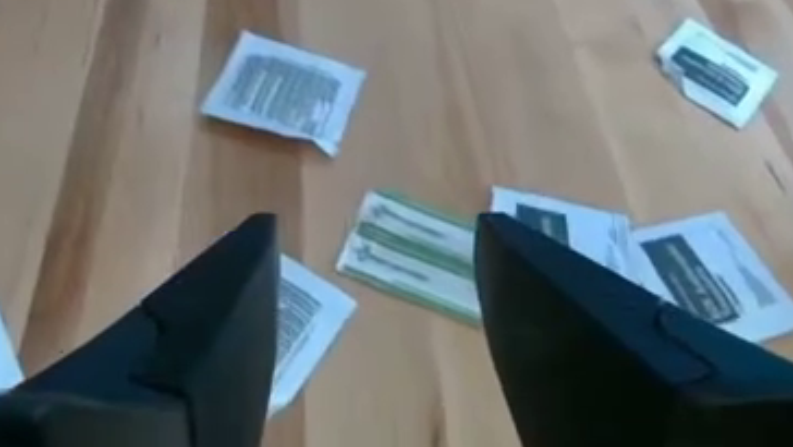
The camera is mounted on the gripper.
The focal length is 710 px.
width of the square sachet in scene: 5.6 centimetres
depth at the pale-green striped wrapper: 25.9 centimetres
